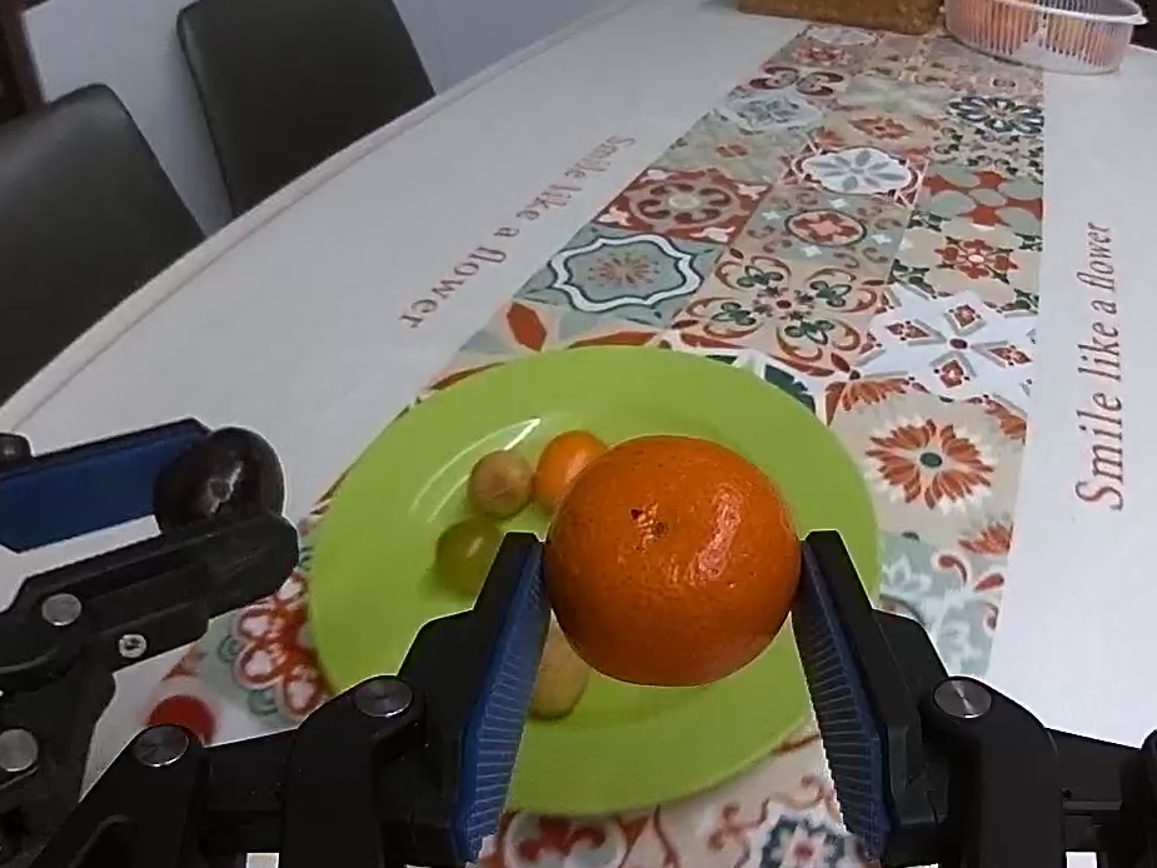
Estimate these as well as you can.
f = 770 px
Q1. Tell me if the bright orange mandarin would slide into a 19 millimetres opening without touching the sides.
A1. no

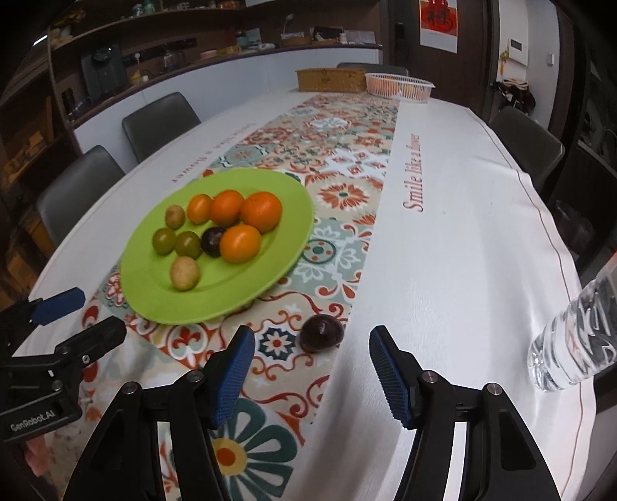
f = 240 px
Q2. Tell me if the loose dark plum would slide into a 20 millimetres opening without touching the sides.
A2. no

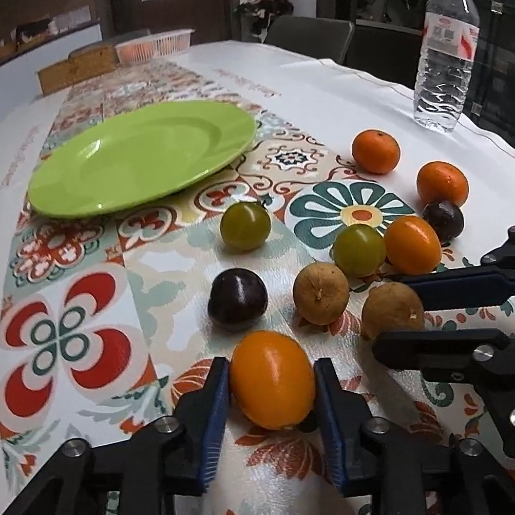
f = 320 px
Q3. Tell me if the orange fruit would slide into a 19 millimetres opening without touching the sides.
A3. no

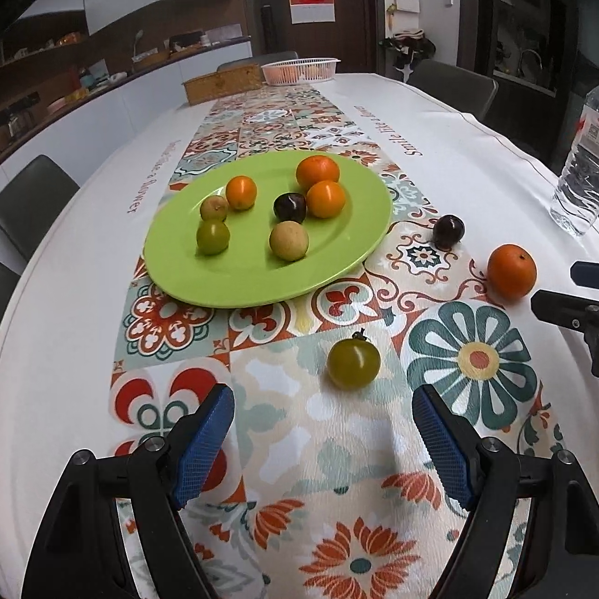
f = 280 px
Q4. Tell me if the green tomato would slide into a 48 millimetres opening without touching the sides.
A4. yes

